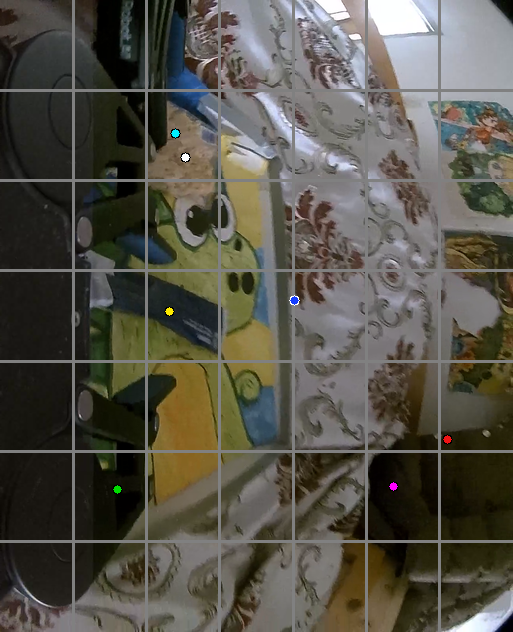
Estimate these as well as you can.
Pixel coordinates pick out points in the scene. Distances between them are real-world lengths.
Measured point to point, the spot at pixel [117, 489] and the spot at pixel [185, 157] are twenty-three centimetres apart.
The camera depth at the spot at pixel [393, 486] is fifty centimetres.
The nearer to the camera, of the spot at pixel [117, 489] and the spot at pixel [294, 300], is the spot at pixel [117, 489].
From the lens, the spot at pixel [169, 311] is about twenty centimetres away.
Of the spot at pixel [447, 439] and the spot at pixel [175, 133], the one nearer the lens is the spot at pixel [175, 133].
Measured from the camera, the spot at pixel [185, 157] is twenty-one centimetres away.
